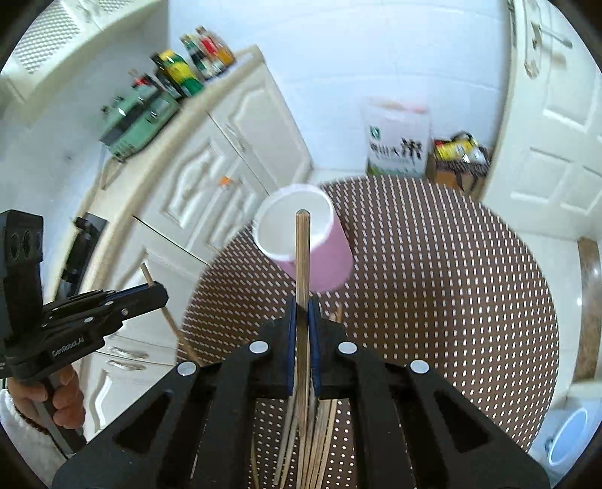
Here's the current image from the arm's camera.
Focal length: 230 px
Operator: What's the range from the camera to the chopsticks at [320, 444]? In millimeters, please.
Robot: about 191 mm
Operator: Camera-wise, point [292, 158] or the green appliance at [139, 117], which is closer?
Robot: the green appliance at [139, 117]
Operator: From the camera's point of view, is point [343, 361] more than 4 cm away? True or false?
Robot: true
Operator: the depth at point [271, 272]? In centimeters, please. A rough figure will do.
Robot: about 32 cm
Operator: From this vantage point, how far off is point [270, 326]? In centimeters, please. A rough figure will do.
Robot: about 9 cm
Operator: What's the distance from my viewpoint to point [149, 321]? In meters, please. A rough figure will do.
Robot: about 0.56 m
